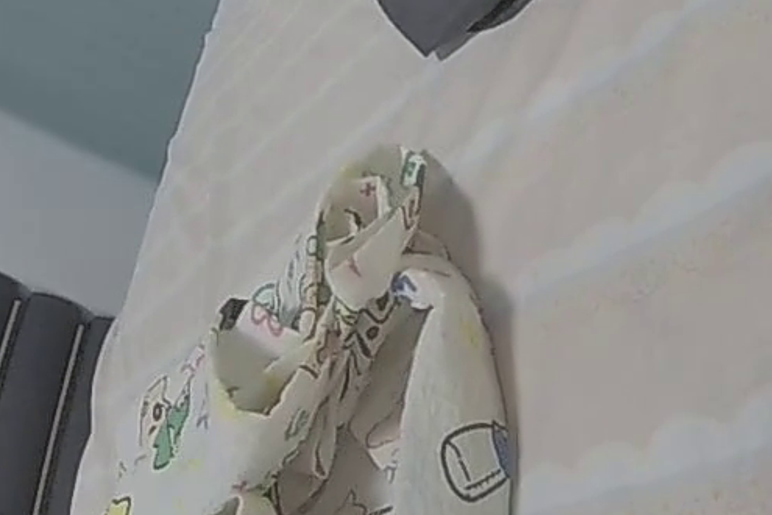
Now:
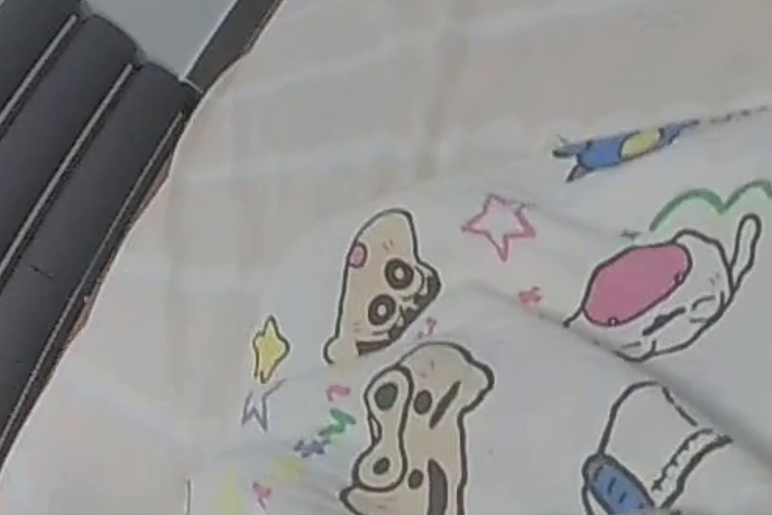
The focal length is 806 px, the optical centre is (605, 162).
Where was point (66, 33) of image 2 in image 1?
[15, 317]
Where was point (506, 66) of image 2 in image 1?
[238, 262]
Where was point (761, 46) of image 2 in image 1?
hidden
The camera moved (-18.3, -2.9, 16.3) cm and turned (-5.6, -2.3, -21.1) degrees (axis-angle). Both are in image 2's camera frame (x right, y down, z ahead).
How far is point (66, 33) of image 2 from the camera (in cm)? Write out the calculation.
Match in image 1: (15, 317)
Lens distortion: too large to triangulate
Estimated depth ≈ 168.2 cm
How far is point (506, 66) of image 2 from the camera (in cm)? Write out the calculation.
Match in image 1: (238, 262)
Lens distortion: too large to triangulate
Estimated depth ≈ 36.6 cm
